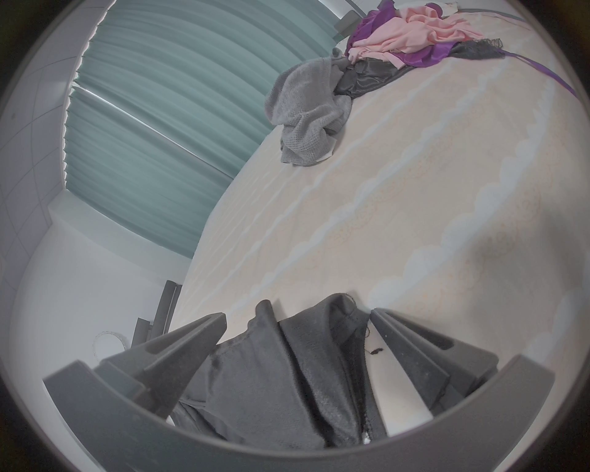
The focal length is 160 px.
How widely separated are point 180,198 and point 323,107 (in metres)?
1.887

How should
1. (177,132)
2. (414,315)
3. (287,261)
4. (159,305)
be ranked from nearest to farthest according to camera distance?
(414,315)
(287,261)
(177,132)
(159,305)

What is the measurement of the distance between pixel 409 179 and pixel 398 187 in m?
0.011

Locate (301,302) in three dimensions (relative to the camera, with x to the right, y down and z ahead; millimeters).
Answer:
(6, 56, 128)

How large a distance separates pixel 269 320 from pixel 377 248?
102 millimetres

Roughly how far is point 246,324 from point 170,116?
1.697 meters

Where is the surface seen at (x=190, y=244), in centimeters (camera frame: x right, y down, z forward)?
(-152.6, 12.5, 206.4)

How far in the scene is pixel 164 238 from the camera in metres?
1.916

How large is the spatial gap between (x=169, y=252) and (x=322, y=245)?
2872 mm

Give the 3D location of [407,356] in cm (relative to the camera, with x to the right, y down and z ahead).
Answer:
(4.9, 5.3, 5.0)

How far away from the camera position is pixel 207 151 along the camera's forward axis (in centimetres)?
123.4

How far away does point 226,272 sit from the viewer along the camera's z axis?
29.2 cm

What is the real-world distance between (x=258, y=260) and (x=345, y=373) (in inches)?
6.84

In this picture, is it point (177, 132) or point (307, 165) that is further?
point (177, 132)

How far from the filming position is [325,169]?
19.4cm

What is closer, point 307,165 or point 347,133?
point 347,133

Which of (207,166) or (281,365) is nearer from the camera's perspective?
(281,365)

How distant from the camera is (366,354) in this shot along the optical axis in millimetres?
75

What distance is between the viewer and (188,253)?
2207 mm

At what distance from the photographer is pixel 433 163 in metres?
0.088

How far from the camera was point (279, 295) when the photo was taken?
152 millimetres

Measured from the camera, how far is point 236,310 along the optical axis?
0.659 ft

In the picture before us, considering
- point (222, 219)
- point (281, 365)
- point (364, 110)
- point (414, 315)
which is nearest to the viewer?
point (414, 315)
